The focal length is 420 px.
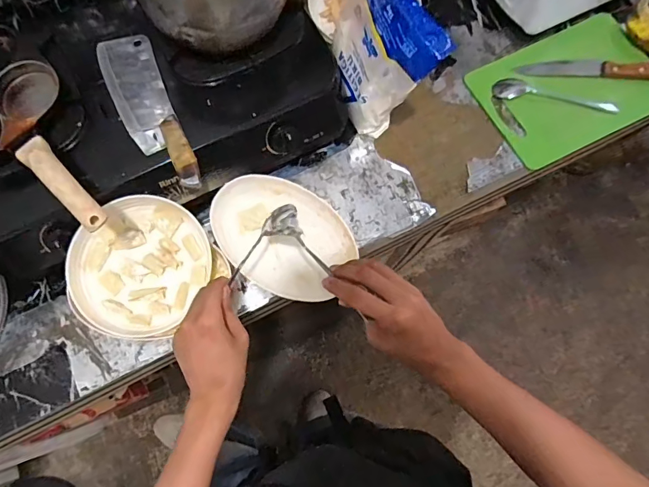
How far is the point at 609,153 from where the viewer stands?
1576 millimetres

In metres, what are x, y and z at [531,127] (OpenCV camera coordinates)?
(0.336, -0.191, 0.721)

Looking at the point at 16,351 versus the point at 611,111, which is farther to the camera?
the point at 611,111

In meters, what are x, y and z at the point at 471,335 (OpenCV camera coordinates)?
(0.478, 0.306, 1.432)

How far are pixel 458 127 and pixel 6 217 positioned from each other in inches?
28.08

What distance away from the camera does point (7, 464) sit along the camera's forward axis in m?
1.10

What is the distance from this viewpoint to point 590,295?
1.52 m

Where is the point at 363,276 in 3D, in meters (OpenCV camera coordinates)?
(0.036, 0.032, 0.407)

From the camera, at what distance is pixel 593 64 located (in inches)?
29.71

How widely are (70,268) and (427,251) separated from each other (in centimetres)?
120.5

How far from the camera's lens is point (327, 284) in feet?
1.40

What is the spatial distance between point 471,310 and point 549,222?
44.6 centimetres

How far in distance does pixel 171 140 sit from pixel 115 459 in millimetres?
1189

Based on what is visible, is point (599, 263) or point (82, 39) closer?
point (82, 39)

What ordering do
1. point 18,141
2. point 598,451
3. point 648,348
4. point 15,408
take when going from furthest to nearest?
1. point 648,348
2. point 15,408
3. point 18,141
4. point 598,451

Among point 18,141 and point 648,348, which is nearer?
point 18,141

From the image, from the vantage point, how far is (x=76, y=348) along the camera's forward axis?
58.7cm

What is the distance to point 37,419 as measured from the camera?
1.826ft

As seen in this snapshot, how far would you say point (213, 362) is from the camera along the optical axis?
1.332 feet

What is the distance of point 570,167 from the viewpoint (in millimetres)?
1586

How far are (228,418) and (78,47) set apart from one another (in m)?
0.71

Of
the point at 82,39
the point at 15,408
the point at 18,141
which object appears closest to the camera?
the point at 18,141

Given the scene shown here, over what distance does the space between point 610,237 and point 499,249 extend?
0.41 metres
